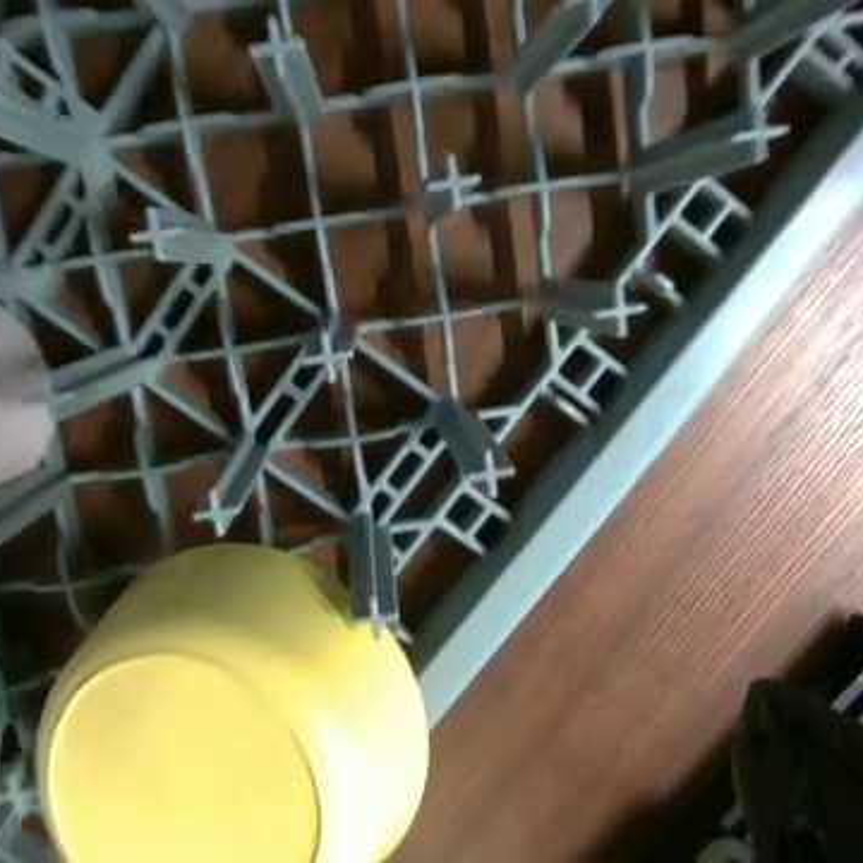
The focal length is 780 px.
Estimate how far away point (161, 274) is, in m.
0.279
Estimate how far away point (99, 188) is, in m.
0.271
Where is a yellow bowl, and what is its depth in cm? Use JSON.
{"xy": [236, 734], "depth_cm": 20.3}
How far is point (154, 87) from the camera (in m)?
0.271
